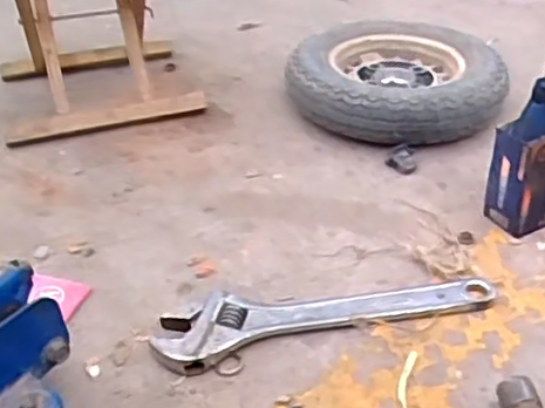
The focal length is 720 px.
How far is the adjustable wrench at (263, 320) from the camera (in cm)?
78.7
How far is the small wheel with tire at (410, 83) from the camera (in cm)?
113.6
